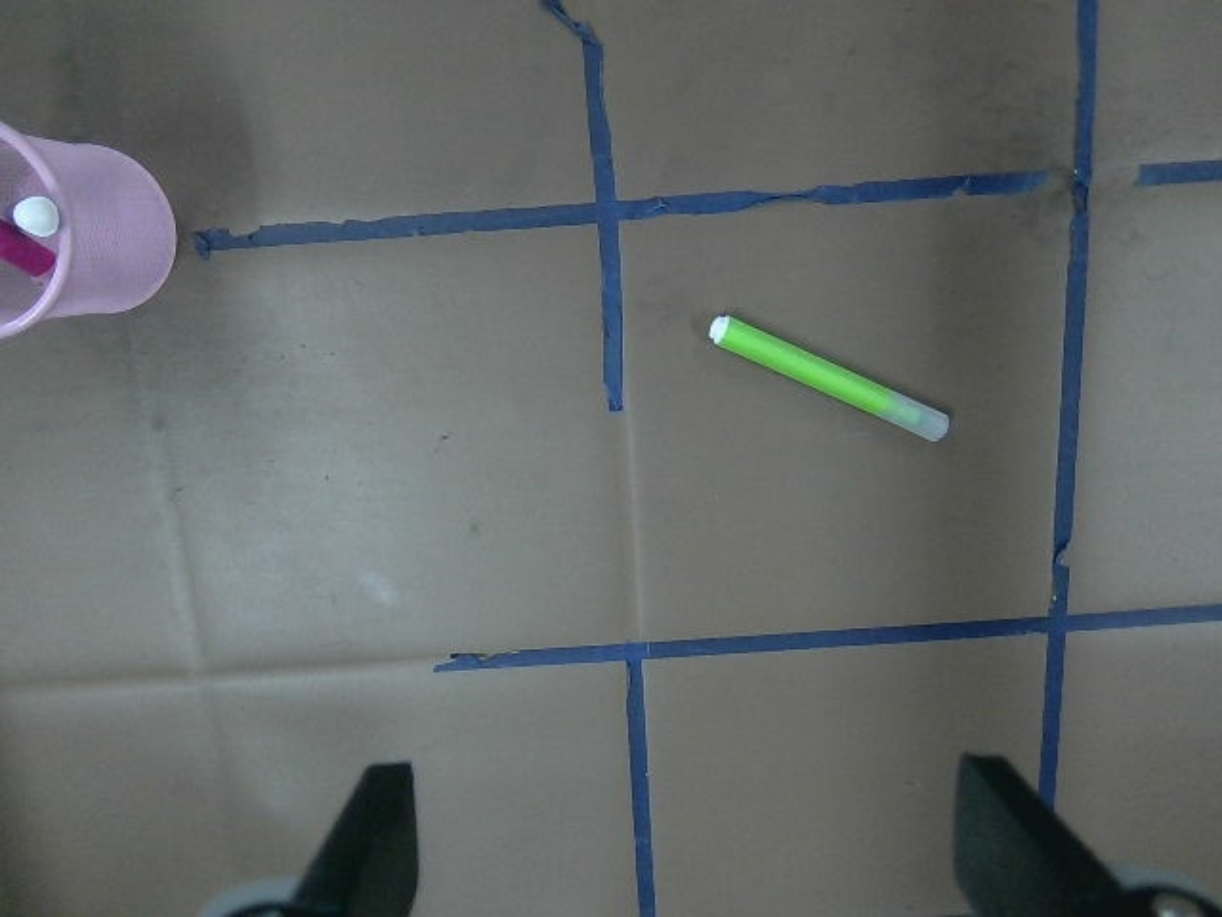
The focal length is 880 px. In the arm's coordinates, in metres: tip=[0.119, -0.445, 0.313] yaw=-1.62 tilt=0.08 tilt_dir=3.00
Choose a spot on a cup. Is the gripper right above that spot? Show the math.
Cup: at (105, 251)
Spot straight below the gripper: (643, 465)
Error right in the image ≈ -0.232 m
Error up in the image ≈ 0.111 m
Image right, in the arm's axes = (cos(yaw), sin(yaw)) = (cos(-1.62), sin(-1.62)) = (-0.049, -0.999)
Image up, in the arm's axes = (-sin(yaw), cos(yaw)) = (0.999, -0.049)
Move = error right · image right + error up · image up = -0.232 · (-0.049, -0.999) + 0.111 · (0.999, -0.049) = (0.122, 0.226) m
Goal = tip + move = (0.119, -0.445) + (0.122, 0.226) = (0.241, -0.219) m
Distance to move = √(0.122² + 0.226²) = 0.257 m
Lined up (within 0.02 m)? 0.257 ≥ 0.02, so no
